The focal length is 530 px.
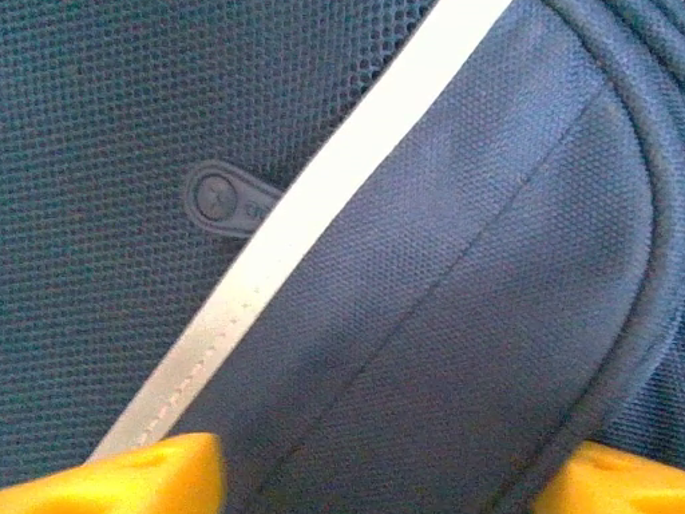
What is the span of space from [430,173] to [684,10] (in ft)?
0.180

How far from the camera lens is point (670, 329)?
8.4 centimetres

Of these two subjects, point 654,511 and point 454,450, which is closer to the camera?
point 654,511

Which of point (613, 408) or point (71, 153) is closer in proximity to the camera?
point (613, 408)

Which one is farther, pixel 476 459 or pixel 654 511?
pixel 476 459

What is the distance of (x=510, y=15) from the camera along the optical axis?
3.43 inches

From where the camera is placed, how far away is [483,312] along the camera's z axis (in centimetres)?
9.2

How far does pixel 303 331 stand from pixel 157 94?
0.169 feet

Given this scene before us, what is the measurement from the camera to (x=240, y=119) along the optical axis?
0.096m

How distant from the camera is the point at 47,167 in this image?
4.21 inches

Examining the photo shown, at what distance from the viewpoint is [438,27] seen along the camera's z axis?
85mm

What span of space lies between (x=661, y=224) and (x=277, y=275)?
0.214 feet

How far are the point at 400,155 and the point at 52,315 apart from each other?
7.6 cm

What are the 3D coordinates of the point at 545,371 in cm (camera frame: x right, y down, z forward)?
(3.5, 2.0, 8.9)

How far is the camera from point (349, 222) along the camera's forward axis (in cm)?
9.1

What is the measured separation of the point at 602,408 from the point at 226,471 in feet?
0.235

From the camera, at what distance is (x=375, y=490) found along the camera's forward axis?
10.1cm

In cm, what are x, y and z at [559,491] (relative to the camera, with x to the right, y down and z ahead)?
(3.4, 3.6, 7.9)

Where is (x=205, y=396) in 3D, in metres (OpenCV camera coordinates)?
(-0.027, 0.027, 0.104)

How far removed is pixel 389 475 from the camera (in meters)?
0.100
